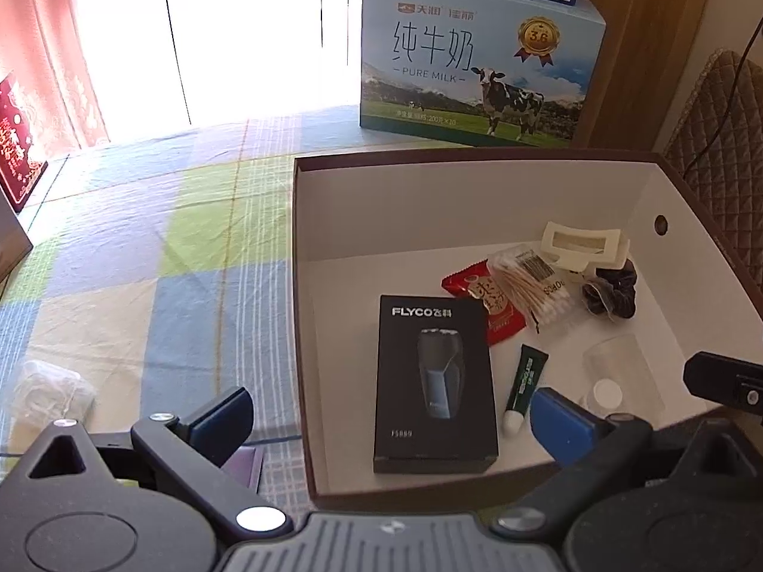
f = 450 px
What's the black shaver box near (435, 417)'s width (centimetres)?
Best guess: 7.9 centimetres.

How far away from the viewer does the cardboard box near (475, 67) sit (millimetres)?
468 millimetres or so.

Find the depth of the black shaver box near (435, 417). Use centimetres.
Around 27.8 centimetres.

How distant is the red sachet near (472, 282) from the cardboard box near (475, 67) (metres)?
Around 0.271 metres, point to point.

